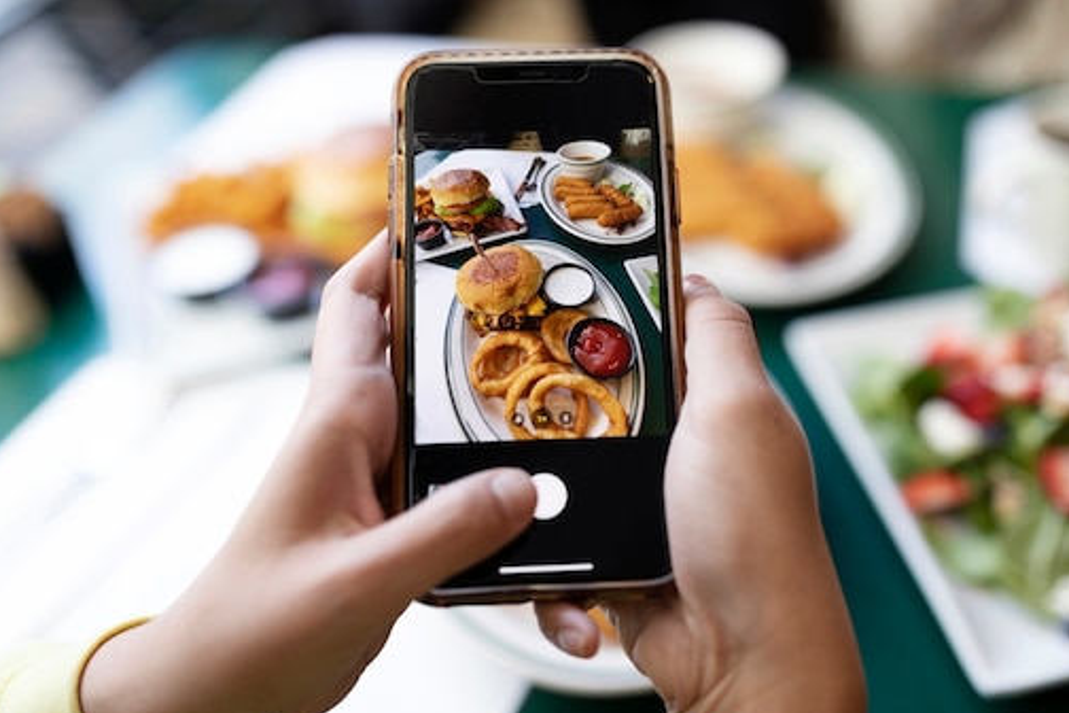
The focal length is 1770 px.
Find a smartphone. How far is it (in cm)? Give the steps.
Location: (537, 308)
Edge pixels: (520, 54), (563, 597)
Size in pixels = sqrt((563 - 520)^2 + (597 - 54)^2) = 545 px
Physical size ≈ 16.5 cm
Distance from the camera = focal length * physical size / size in pixels = 1770 * 16.5 / 545 = 53.6 cm
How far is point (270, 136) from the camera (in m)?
0.904
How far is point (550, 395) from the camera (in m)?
0.529
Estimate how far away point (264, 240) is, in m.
0.826
